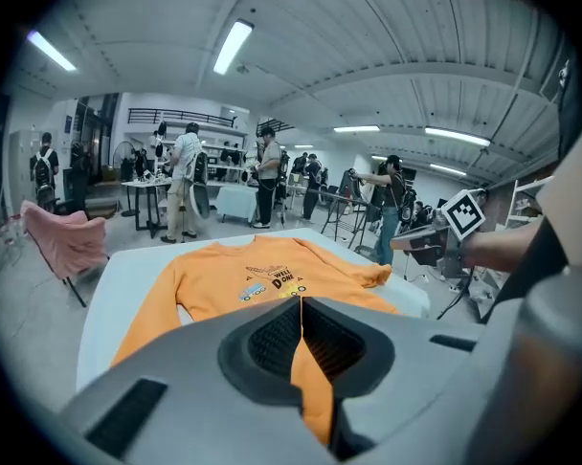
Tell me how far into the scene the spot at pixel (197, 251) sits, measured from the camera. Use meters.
I'd estimate 0.367 meters.

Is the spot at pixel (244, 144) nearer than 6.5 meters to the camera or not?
Yes.

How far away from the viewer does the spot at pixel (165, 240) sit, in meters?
It's 1.582 meters away.

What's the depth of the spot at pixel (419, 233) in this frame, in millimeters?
Around 220 millimeters.

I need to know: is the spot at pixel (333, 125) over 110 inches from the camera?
Yes.

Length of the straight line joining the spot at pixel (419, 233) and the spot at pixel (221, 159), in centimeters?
It's about 344.5 centimeters.

